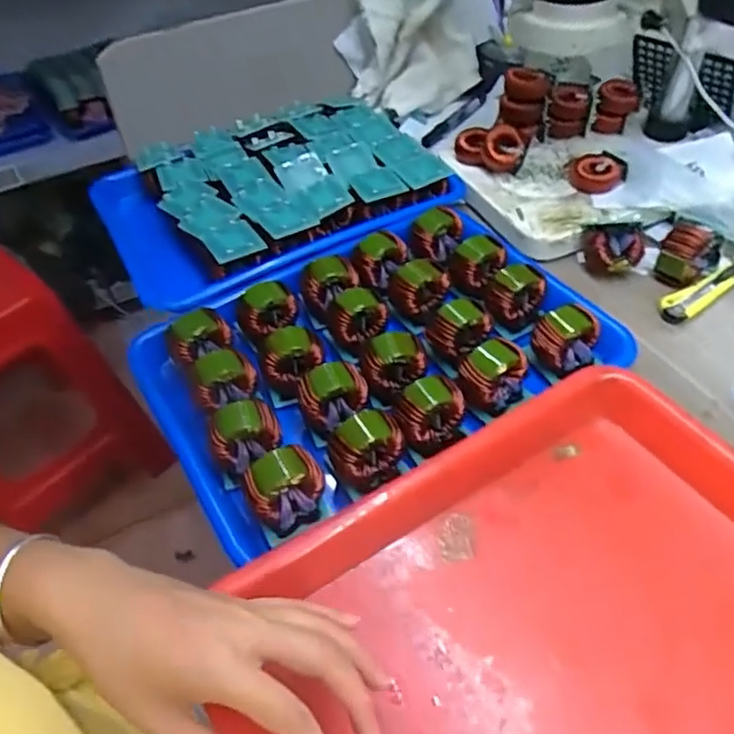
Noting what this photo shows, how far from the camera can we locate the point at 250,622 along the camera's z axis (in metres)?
0.28

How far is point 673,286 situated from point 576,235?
0.313 feet

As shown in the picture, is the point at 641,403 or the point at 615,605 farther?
the point at 641,403

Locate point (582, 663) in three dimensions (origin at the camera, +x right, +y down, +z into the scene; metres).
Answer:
(0.120, 0.165, 0.352)

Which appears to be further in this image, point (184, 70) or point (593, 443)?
point (184, 70)

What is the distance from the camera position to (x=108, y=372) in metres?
1.17

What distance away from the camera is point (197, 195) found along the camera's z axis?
2.040 feet

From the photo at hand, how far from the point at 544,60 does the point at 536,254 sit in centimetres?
32.7

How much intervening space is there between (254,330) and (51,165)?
49.44 inches

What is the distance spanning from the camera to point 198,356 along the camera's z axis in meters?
0.48

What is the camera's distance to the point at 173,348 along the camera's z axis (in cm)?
49.3

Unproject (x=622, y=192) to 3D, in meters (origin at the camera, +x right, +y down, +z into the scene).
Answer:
(0.244, -0.167, 0.601)

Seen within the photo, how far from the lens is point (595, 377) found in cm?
44.6

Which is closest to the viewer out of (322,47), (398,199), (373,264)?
(373,264)

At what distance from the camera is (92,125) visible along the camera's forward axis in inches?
54.83

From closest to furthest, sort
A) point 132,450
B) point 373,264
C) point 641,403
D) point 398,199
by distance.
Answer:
1. point 641,403
2. point 373,264
3. point 398,199
4. point 132,450

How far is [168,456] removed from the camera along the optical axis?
1.42 metres

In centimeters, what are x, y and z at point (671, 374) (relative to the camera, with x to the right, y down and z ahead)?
(24.2, 0.6, 50.1)

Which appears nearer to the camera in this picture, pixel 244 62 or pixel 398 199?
pixel 398 199

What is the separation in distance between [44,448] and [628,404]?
4.663 ft

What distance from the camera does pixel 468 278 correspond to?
530 mm

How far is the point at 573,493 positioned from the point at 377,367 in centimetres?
15.8

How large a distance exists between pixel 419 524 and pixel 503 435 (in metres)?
0.08
